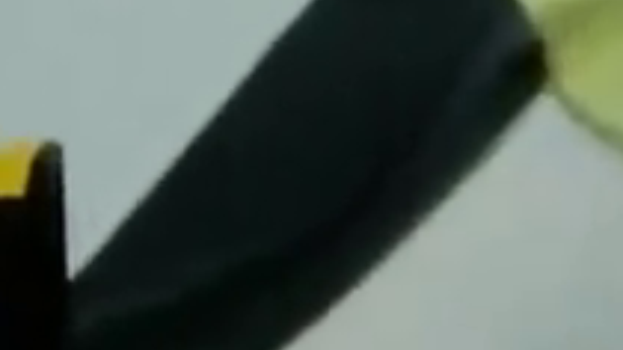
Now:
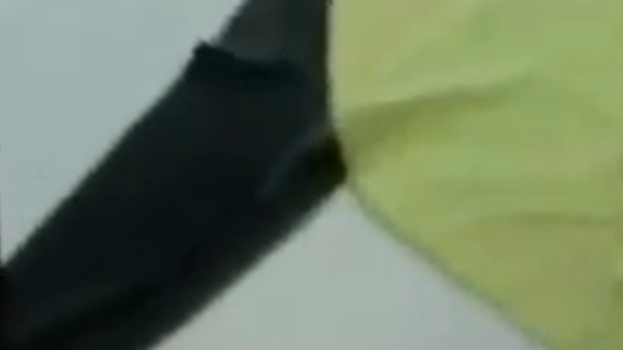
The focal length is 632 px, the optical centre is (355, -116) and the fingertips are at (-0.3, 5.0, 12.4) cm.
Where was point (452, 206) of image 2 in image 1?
out of view
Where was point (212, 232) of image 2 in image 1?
[397, 152]
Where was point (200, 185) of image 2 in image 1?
[374, 98]
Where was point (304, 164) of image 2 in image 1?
[501, 62]
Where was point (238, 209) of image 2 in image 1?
[432, 117]
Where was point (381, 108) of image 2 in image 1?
[572, 1]
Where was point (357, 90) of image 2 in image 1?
out of view
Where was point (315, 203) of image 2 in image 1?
[522, 104]
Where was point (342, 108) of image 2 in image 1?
[531, 1]
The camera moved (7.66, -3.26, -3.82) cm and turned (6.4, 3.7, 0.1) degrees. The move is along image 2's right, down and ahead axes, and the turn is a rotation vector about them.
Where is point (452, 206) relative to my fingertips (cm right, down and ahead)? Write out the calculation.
Match in image 1: out of view, so can't triangulate
Depth by eye ≈ 28.2 cm
Right of the camera ≈ 4.8 cm
Down from the camera ≈ 16.0 cm
Offset = (right, down, depth) - fingertips = (4.8, 16.0, 28.2) - (-0.3, 5.0, 12.4) = (5.1, 11.0, 15.8) cm
Between the fingers? no
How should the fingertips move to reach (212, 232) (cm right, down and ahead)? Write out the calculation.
Match in image 1: (397, 152)
Lens distortion: too large to triangulate
Depth by eye ≈ 28.9 cm
Right of the camera ≈ -7.5 cm
Down from the camera ≈ 18.3 cm
Offset = (right, down, depth) - fingertips = (-7.5, 18.3, 28.9) - (-0.3, 5.0, 12.4) = (-7.2, 13.3, 16.5) cm
Between the fingers? no
